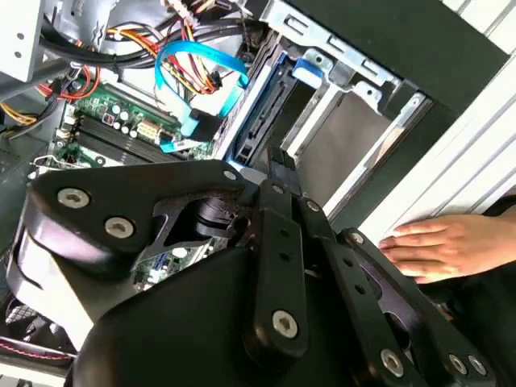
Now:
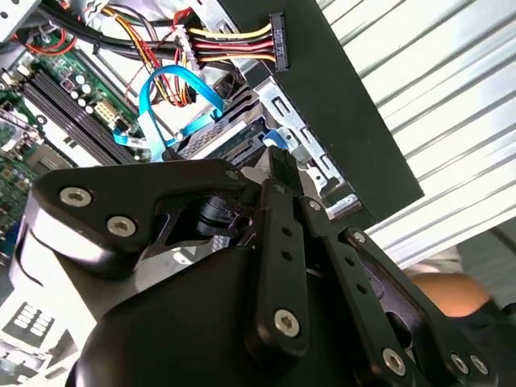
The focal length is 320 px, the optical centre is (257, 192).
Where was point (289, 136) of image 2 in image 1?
[319, 58]
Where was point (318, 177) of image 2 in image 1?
[369, 92]
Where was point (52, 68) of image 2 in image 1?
[91, 109]
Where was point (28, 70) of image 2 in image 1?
[73, 118]
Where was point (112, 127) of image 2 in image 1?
[158, 142]
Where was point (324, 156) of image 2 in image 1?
[366, 61]
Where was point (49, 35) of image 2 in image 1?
[77, 80]
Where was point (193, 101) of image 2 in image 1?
[220, 85]
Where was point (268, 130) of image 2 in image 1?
[294, 61]
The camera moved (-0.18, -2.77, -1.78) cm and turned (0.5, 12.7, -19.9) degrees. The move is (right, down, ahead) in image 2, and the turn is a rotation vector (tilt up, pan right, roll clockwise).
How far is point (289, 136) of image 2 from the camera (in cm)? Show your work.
Match in image 1: (319, 58)
Lens distortion: small
With the camera's turn undone = (319, 58) rotated by (-0.5, -12.7, 19.9) degrees = (288, 82)
Disparity in y = 82 - 136 = -54 px
Pixels from centre = 82 - 192 = -110 px
Depth = (focal length * move down - pixels from centre * move ahead) / disparity = (320 * (-2.77) - (-110) * (-1.78)) / (-54) = (-886.4 - 195.8) / (-54) = -1082.2 / (-54) = 20.0 cm
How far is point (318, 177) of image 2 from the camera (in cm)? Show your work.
Match in image 1: (369, 92)
Lens distortion: small
With the camera's turn undone = (369, 92) rotated by (-0.5, -12.7, 19.9) degrees = (320, 130)
Disparity in y = 130 - 177 = -47 px
Pixels from centre = 130 - 192 = -62 px
Depth = (focal length * move down - pixels from centre * move ahead) / disparity = (320 * (-2.77) - (-62) * (-1.78)) / (-47) = (-886.4 - 110.36) / (-47) = -996.76 / (-47) = 21.2 cm
